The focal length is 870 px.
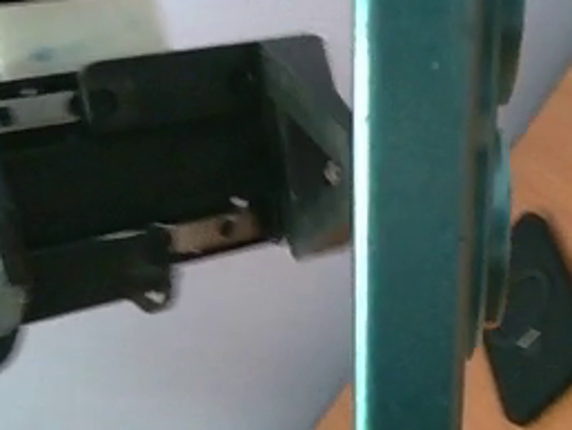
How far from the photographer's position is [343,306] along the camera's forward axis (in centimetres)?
78.5

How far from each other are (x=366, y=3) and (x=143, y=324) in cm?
73.0

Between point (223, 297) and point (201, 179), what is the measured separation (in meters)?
0.501

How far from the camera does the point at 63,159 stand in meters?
0.257

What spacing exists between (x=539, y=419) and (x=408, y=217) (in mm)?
469

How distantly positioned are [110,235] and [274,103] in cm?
6.1

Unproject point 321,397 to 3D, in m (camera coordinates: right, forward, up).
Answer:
(0.035, 0.813, -0.172)

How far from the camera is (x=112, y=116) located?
25.1 cm

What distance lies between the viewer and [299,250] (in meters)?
0.267

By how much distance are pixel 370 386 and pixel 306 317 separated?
729 millimetres

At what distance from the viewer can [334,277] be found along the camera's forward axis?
77.6 centimetres

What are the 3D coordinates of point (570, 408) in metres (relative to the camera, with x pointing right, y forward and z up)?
(0.159, 0.468, -0.108)

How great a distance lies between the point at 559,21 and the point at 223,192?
0.541 metres

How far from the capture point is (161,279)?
0.853 feet

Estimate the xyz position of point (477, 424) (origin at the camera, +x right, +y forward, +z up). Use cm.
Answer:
(12.1, 53.5, -13.2)

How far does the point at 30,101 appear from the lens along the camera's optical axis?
0.827ft

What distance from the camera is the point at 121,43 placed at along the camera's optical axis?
26.5cm

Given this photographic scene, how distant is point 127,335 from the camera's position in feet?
2.505
